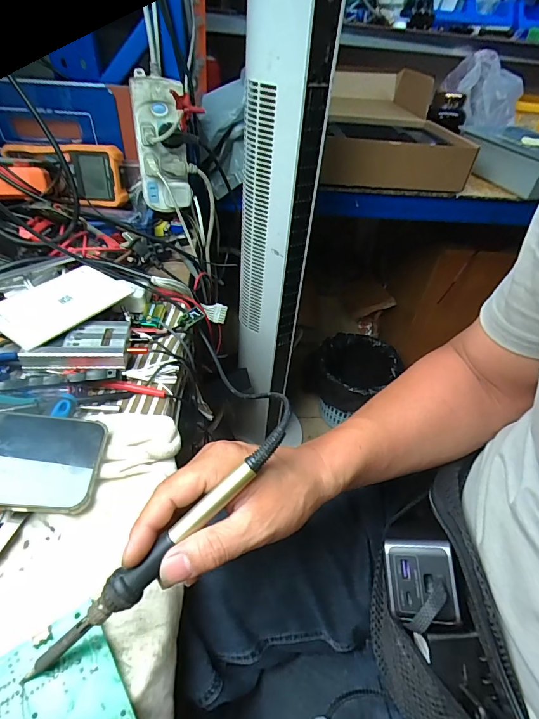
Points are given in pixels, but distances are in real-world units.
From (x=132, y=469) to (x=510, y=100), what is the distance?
1273 millimetres

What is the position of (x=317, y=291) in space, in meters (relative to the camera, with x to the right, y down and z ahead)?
(0.183, -0.258, 1.462)

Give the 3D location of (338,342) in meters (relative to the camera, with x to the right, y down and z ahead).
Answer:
(0.212, -0.054, 1.177)

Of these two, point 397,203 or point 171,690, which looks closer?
point 171,690

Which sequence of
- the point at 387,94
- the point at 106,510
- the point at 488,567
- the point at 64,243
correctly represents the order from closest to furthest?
the point at 488,567 < the point at 106,510 < the point at 64,243 < the point at 387,94

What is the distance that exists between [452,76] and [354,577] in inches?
51.96

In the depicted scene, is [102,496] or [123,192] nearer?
[102,496]

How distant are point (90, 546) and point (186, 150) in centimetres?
51.6

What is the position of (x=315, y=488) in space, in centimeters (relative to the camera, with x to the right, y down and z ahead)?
(3.3, 9.3, 27.4)

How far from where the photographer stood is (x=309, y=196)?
0.624 meters

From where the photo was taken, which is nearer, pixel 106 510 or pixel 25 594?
pixel 25 594

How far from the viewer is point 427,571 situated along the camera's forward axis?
26.6 cm

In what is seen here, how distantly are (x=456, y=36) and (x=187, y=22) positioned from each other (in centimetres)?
91.9

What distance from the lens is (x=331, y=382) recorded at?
1.045 m

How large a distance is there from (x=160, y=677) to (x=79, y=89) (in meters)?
0.619

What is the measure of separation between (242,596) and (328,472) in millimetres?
147

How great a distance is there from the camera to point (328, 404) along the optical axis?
112.8 centimetres

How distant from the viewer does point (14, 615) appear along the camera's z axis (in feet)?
0.838

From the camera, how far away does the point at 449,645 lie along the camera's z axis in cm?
26.3

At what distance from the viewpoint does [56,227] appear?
1.673 feet

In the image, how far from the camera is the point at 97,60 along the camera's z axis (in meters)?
0.559

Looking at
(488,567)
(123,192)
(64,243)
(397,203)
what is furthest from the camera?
(397,203)

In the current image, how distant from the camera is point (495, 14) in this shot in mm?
1135
